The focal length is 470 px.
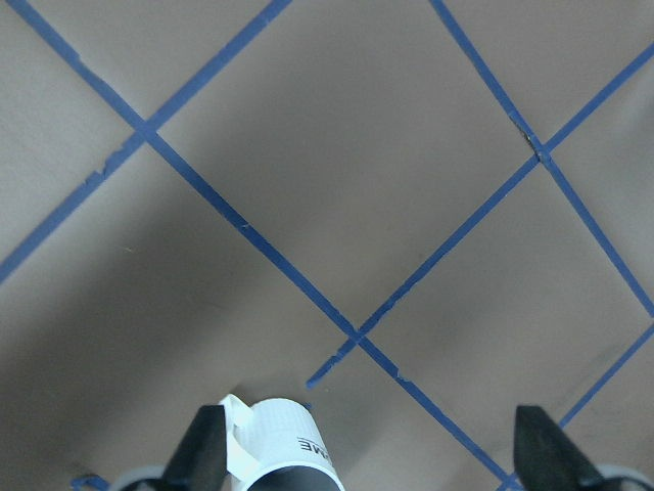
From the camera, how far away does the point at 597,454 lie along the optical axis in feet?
1.776

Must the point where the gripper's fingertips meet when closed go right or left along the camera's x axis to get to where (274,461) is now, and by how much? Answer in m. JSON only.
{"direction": "left", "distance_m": 0.053}

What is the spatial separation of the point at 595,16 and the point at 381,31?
0.696 feet

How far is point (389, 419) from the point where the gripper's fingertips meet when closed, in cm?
33.3

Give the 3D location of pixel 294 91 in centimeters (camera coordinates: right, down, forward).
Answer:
(-3.1, -12.7, 39.3)

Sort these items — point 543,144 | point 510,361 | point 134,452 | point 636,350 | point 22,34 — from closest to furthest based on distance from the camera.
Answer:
1. point 22,34
2. point 134,452
3. point 543,144
4. point 510,361
5. point 636,350

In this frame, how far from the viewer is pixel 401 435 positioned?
18.73 inches

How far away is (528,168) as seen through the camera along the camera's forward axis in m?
0.456

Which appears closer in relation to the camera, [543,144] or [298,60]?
[298,60]

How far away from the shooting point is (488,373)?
0.488m

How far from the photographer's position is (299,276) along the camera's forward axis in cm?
42.1

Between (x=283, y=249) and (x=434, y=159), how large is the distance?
161 millimetres

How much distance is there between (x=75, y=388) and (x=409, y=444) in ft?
1.041

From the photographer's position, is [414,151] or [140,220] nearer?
[140,220]

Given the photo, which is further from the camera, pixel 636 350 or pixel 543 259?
pixel 636 350

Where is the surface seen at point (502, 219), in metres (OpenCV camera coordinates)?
(0.166, -0.025, 0.460)

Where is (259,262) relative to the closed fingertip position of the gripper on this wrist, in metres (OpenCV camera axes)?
(-0.075, -0.043, 0.250)

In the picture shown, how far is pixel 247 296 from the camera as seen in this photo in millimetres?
414

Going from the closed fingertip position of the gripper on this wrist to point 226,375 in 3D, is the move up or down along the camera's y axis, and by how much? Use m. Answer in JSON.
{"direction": "down", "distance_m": 0.059}

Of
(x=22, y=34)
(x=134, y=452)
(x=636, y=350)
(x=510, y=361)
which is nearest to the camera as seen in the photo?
(x=22, y=34)

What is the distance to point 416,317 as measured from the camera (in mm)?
457

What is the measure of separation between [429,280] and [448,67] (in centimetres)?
19.6

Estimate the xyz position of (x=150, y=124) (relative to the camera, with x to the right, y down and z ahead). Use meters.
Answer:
(-0.141, -0.094, 0.368)

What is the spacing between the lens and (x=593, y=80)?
0.454m

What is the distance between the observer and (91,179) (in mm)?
368

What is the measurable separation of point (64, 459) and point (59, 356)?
0.096 meters

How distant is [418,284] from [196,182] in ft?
0.730
